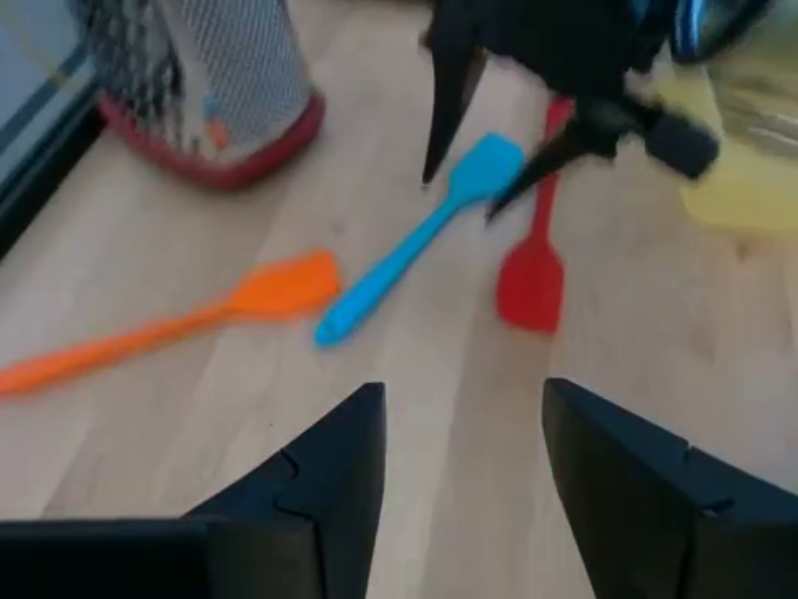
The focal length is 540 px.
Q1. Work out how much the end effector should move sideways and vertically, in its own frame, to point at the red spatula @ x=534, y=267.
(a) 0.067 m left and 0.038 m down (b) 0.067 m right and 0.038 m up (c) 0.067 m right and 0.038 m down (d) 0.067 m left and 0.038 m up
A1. (c) 0.067 m right and 0.038 m down

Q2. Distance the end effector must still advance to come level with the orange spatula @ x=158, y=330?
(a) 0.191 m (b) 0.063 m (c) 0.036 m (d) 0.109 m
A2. (a) 0.191 m

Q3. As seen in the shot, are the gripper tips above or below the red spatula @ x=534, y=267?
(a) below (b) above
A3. (a) below

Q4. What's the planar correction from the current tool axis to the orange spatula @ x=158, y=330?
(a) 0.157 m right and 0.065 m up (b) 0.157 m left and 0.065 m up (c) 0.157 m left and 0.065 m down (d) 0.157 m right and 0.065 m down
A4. (c) 0.157 m left and 0.065 m down

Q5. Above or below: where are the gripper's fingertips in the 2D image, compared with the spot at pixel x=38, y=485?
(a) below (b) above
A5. (b) above

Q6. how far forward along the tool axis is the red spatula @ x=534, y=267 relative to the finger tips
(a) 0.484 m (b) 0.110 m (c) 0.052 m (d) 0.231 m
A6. (d) 0.231 m

